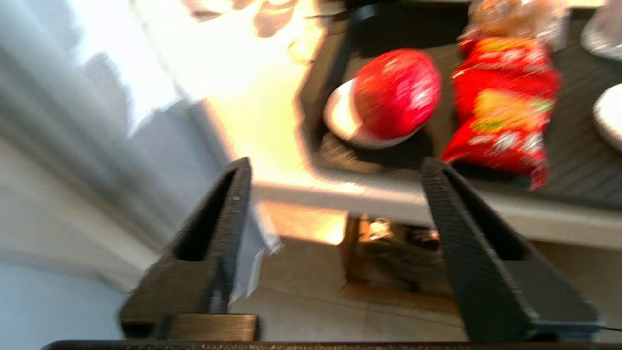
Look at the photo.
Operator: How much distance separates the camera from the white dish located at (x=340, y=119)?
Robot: 32.7 cm
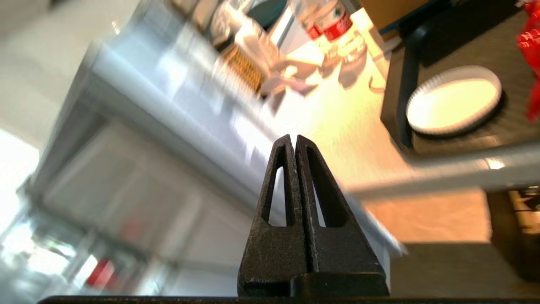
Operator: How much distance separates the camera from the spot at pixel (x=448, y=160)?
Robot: 31.6 cm
